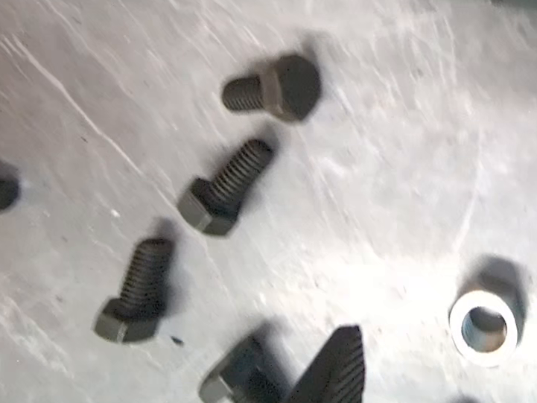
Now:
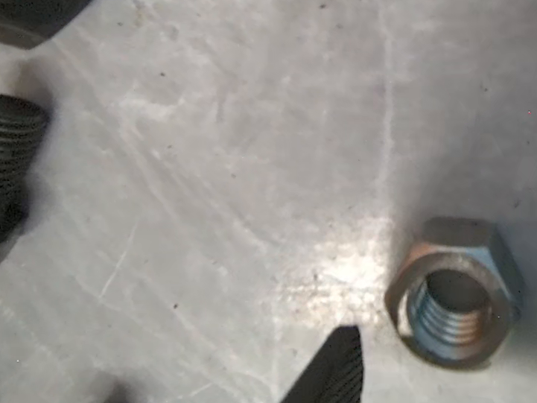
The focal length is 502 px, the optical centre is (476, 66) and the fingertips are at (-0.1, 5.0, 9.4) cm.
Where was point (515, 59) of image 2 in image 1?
out of view
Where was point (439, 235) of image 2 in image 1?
[484, 286]
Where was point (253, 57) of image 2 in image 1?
[403, 157]
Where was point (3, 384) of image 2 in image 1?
[191, 302]
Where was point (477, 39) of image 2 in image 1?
[529, 184]
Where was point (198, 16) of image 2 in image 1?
[378, 127]
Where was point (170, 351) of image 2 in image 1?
[304, 310]
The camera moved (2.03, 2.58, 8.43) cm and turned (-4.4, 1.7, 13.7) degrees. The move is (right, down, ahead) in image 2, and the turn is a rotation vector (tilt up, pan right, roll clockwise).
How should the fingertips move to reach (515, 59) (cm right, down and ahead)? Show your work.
Same point in image 1: out of view, so can't triangulate
Depth by eye ≈ 9.7 cm
Right of the camera = (x - centre x) * depth / focal length = (515 - 476) * 9.7 / 502 = 0.8 cm
Down from the camera = (y - centre y) * depth / focal length = (59 - 66) * 9.7 / 502 = -0.1 cm
From the fingertips = (right, down, depth) - fingertips = (0.8, -0.1, 9.7) - (-0.1, 5.0, 9.4) = (0.9, -5.1, 0.3) cm
Is that point where the fingertips would close? no
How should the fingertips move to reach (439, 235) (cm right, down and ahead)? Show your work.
Same point in image 1: (484, 286)
Lens distortion: small, but non-square pixels can throw off triangulation
Depth by eye ≈ 9.8 cm
Right of the camera ≈ -0.7 cm
Down from the camera ≈ 3.1 cm
From the fingertips = (right, down, depth) - fingertips = (-0.7, 3.1, 9.8) - (-0.1, 5.0, 9.4) = (-0.6, -1.9, 0.4) cm
Is that point where the fingertips would close? maybe
